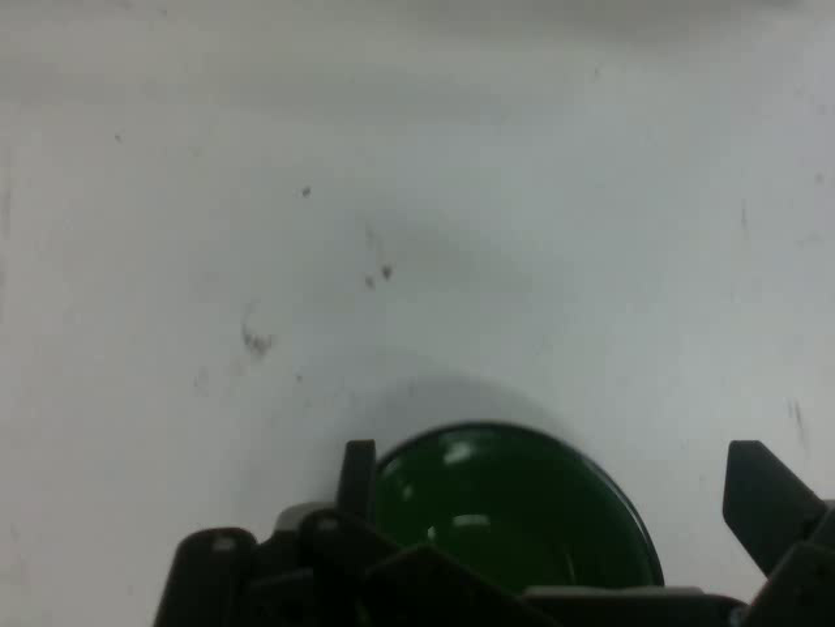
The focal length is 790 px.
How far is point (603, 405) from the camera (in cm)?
41.7
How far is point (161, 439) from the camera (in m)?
0.412
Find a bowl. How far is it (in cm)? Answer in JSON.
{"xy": [509, 502], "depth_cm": 38.7}
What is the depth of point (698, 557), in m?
0.394
